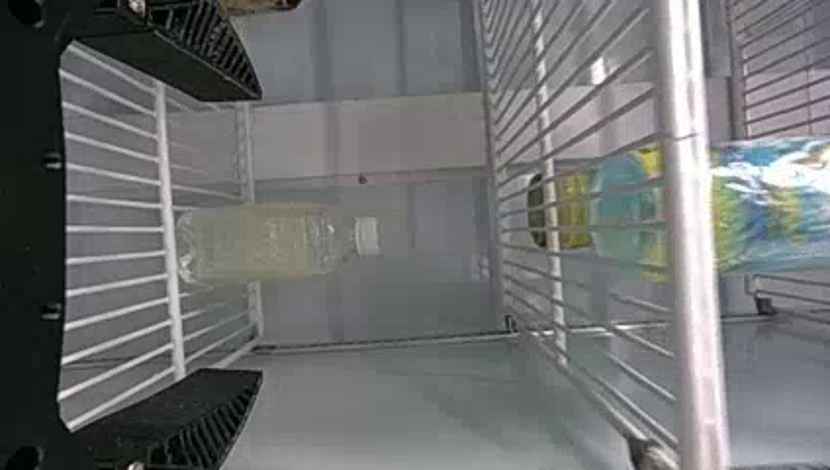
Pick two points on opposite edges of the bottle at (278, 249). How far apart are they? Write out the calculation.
Real span ≈ 5.8 cm
Edge pixels: (275, 204), (280, 279)
Span in pixels = sqrt((280 - 275)^2 + (279 - 204)^2) = 75 px
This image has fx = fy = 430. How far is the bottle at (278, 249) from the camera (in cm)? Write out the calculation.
Distance from the camera = focal length * real span / span in pixels = 430 * 5.8 / 75 = 33.3 cm
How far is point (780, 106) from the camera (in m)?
0.458
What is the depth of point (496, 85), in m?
0.464
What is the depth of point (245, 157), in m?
0.472
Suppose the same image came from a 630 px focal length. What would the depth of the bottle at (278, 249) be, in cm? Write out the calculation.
Distance from the camera = focal length * real span / span in pixels = 630 * 5.8 / 75 = 48.7 cm
